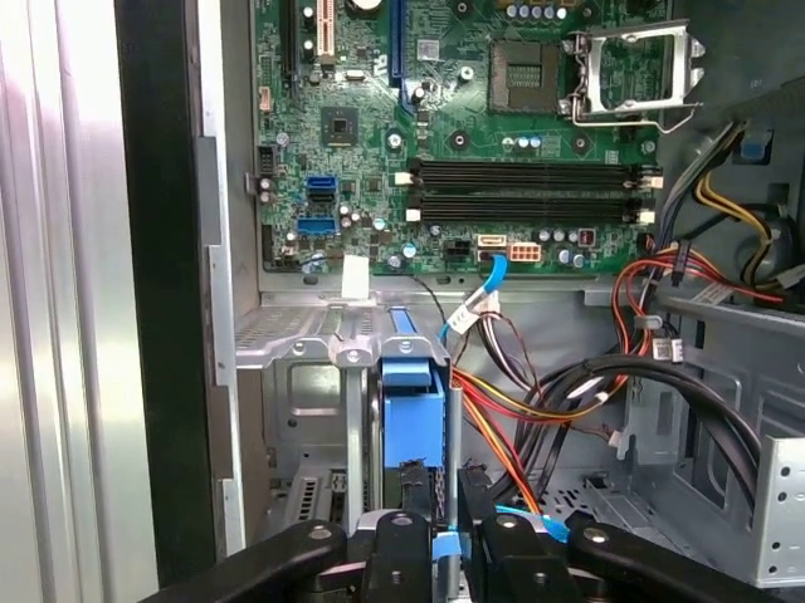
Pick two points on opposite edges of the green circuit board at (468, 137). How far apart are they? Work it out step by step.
Actual size ~ 24.8 cm
Opposite edges: (257, 137), (655, 137)
Size in the image = 655 - 257 = 398 px
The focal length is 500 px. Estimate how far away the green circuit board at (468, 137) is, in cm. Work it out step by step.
Distance from the camera = focal length * actual size / size in the image = 500 * 24.8 / 398 = 31.2 cm
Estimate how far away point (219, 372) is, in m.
0.161
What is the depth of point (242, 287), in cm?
27.4
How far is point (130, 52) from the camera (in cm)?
14.0
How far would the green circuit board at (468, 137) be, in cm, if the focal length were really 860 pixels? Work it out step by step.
Distance from the camera = focal length * actual size / size in the image = 860 * 24.8 / 398 = 53.6 cm
